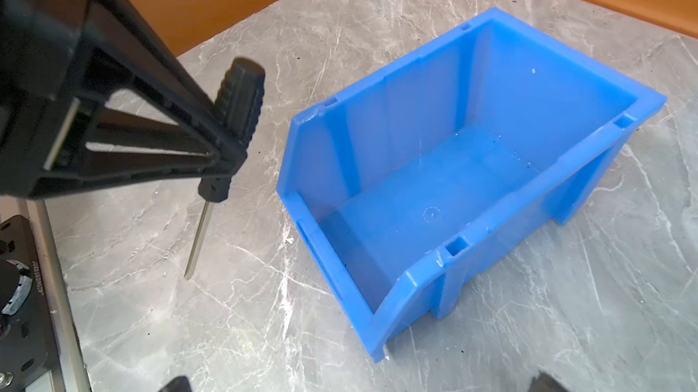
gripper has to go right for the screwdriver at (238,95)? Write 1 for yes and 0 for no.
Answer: 0
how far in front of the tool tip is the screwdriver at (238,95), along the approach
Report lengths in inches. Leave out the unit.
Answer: 4.1
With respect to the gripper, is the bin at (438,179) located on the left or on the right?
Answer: right
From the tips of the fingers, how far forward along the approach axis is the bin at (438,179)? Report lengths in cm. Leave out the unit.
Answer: 25.1
